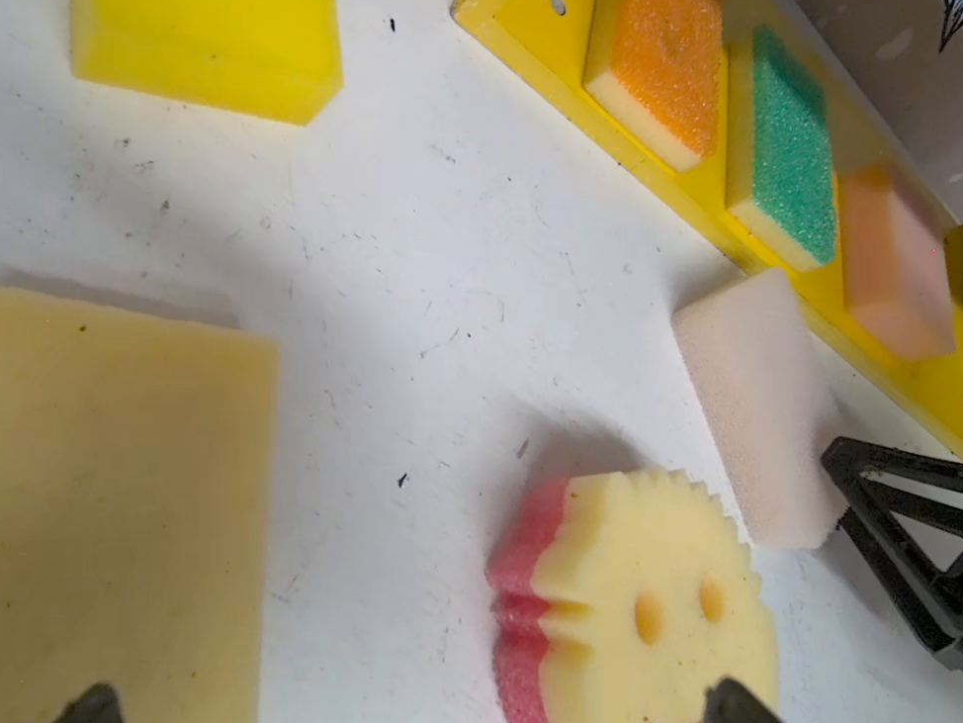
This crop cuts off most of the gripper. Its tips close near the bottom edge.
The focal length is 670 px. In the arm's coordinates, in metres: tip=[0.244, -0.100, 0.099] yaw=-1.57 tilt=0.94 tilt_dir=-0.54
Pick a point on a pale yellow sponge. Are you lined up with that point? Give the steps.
Pale yellow sponge: at (81, 554)
Spot straight below the gripper: (219, 657)
Offset right in the image: about -0.031 m
Offset up in the image: about 0.021 m
Image right, in the arm's axes = (cos(yaw), sin(yaw)) = (cos(-1.57), sin(-1.57)) = (0.001, -1.000)
Image up, in the arm's axes = (-sin(yaw), cos(yaw)) = (1.000, 0.001)
Move = offset right * image right + offset up * image up = -0.031 * (0.001, -1.000) + 0.021 * (1.000, 0.001) = (0.021, 0.031) m
Target = tip + move = (0.244, -0.100) + (0.021, 0.031) = (0.265, -0.069) m
Distance to move = sqrt(0.021^2 + 0.031^2) = 0.037 m
Lined up (within 0.02 m)? 0.037 >= 0.02, so no
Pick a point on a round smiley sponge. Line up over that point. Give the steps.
Round smiley sponge: at (647, 635)
Spot straight below the gripper: (219, 657)
Offset right in the image: about 0.133 m
Offset up in the image: about -0.003 m
Image right, in the arm's axes = (cos(yaw), sin(yaw)) = (cos(-1.57), sin(-1.57)) = (0.001, -1.000)
Image up, in the arm's axes = (-sin(yaw), cos(yaw)) = (1.000, 0.001)
Move = offset right * image right + offset up * image up = 0.133 * (0.001, -1.000) + (-0.003) * (1.000, 0.001) = (-0.003, -0.133) m
Target = tip + move = (0.244, -0.100) + (-0.003, -0.133) = (0.241, -0.233) m
Distance to move = sqrt((-0.003)^2 + (-0.133)^2) = 0.133 m
Lined up before moving (within 0.02 m)? 0.133 >= 0.02, so no
